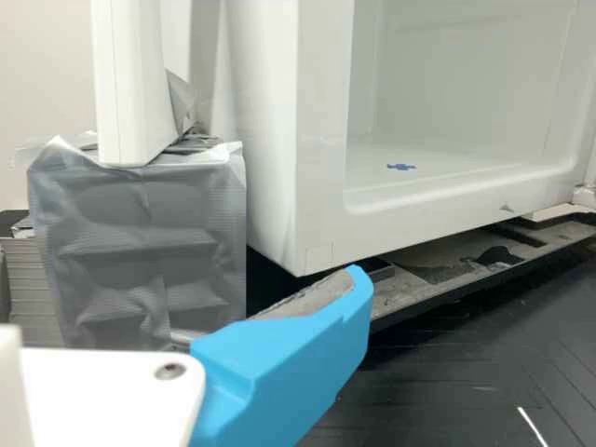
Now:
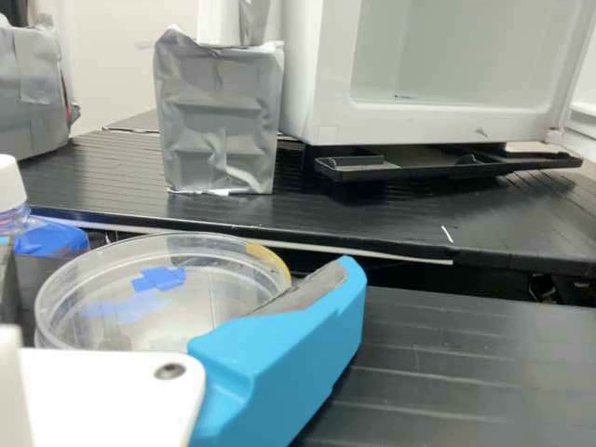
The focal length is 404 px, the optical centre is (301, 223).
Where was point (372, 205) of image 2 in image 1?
[400, 360]
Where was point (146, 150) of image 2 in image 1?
hidden
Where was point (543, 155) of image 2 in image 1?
[574, 217]
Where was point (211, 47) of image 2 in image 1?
[125, 167]
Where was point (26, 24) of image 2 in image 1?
out of view
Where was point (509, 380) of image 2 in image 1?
out of view
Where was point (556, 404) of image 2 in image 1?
out of view
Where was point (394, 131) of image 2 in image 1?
[406, 232]
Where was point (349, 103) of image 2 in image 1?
[345, 210]
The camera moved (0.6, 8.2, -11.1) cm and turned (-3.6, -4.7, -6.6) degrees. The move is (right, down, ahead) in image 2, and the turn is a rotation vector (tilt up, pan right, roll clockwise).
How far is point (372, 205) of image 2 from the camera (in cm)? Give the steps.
In image 1: (400, 360)
Lens distortion: small
Corrected for the turn = (400, 360) rotated by (3.6, 4.7, 6.6) degrees = (418, 347)
Parallax in y = 347 - 205 = 142 px
Pixels from centre = 347 - 223 = 124 px
Depth = (focal length * move down - pixels from centre * move ahead) / parallax = (404 * 8.2 - 124 * (-11.1)) / 142 = (3312.8 - (-1376.4)) / 142 = 4689.2 / 142 = 33.0 cm
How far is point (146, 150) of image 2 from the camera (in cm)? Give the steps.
In image 1: hidden, so can't triangulate
Depth by eye ~ 46.3 cm
